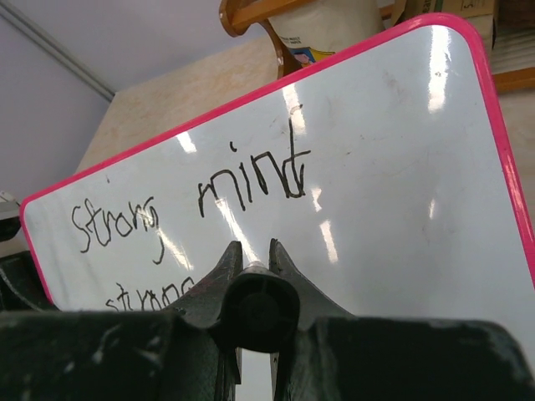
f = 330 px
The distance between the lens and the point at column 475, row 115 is 6.6 inches.
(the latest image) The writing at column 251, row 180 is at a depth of 8.9 inches.
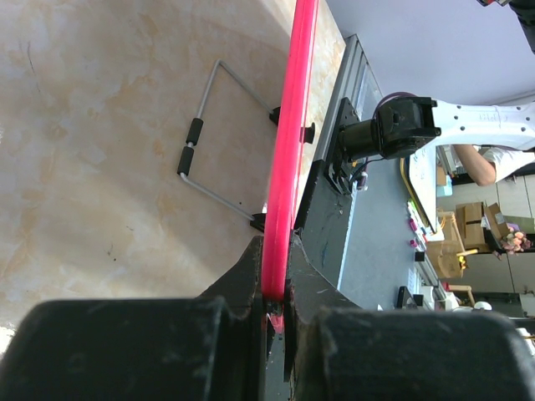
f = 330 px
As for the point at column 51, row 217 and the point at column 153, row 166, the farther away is the point at column 153, row 166.
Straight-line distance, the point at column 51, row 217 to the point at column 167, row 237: 3.5 inches.
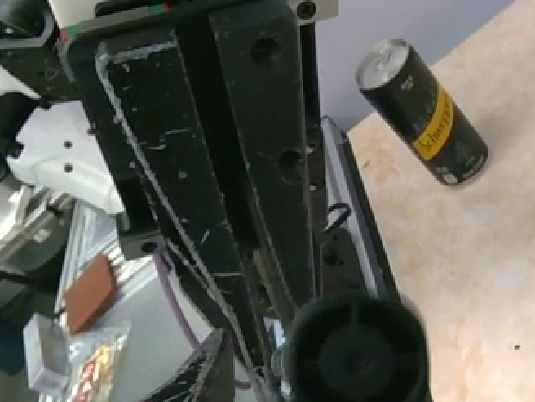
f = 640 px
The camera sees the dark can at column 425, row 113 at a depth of 21.5 inches.
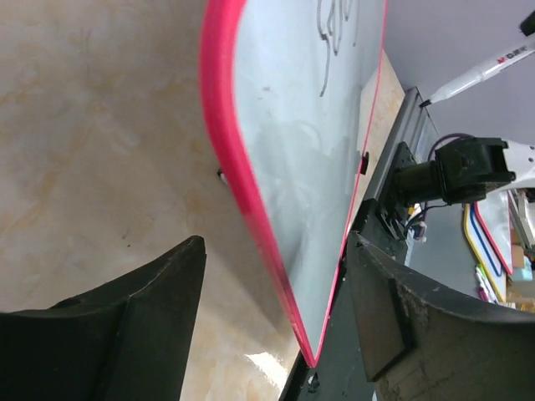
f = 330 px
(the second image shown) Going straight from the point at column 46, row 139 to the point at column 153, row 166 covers 3.2 inches.
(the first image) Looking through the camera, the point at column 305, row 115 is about 7.9 inches away.
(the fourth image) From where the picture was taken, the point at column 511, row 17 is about 22.9 inches away.
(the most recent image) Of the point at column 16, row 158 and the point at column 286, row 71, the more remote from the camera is the point at column 16, row 158.
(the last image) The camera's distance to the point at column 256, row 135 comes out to 3.2 inches.
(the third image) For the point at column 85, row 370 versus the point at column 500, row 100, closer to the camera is the point at column 500, row 100.
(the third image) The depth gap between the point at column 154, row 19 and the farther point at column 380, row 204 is 19.8 inches.
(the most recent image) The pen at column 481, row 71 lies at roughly 7.3 inches from the camera.
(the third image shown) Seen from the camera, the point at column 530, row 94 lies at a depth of 24.1 inches.
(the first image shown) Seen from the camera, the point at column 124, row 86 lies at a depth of 36.3 inches.
